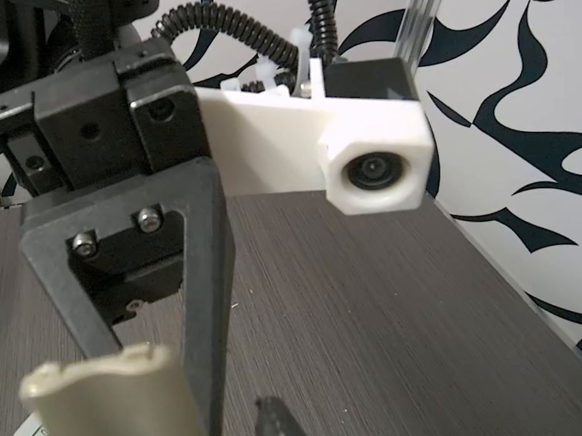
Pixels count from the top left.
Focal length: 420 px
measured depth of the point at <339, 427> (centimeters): 48.5
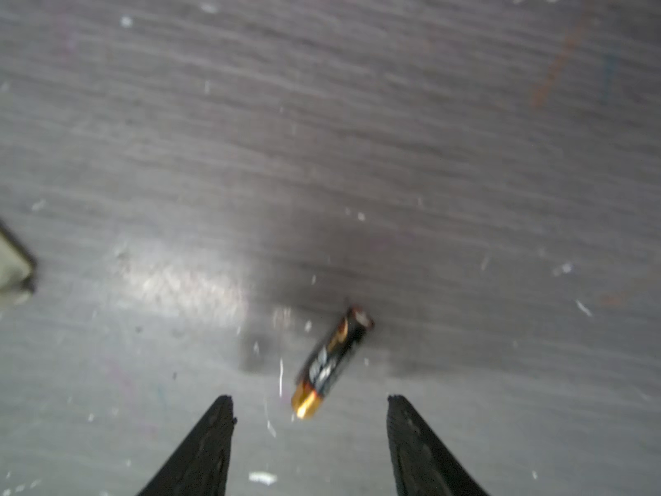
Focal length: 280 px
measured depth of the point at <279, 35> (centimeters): 7.1
